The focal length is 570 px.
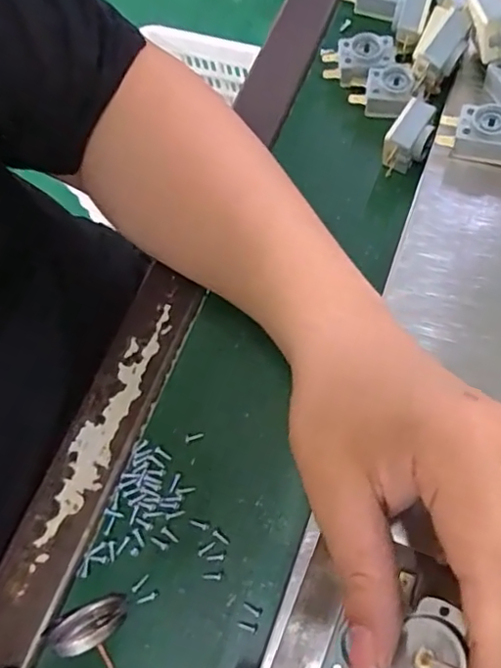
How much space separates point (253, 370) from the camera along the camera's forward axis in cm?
32.5

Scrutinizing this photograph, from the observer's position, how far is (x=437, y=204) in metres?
0.32

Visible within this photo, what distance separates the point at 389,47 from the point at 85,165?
0.21 m

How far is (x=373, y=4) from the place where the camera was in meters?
0.41

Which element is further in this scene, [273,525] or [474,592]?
[273,525]

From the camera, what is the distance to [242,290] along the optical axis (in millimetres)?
288

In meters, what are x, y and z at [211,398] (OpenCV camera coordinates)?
(-0.019, 0.036, 0.323)

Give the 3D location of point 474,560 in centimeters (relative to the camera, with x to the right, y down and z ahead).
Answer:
(6.2, 6.3, 15.1)

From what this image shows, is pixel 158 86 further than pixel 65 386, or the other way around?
pixel 65 386

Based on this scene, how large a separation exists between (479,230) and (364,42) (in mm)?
163

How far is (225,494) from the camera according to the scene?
0.30 metres

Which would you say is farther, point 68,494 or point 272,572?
point 68,494

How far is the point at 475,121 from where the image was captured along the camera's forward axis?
0.32 m

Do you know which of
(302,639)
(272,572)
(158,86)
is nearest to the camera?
(302,639)

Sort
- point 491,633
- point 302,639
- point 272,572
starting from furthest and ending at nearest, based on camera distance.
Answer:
point 272,572 > point 302,639 > point 491,633

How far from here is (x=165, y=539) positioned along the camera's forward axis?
29.6 cm

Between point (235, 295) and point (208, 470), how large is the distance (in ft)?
0.30

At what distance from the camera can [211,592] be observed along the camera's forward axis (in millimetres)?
283

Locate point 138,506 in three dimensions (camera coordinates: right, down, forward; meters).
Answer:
(-0.055, 0.088, 0.304)

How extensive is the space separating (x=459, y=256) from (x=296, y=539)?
17.4cm

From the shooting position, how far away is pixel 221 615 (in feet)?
0.91

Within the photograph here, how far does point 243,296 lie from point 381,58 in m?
0.20

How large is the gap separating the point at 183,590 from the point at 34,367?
0.15 metres
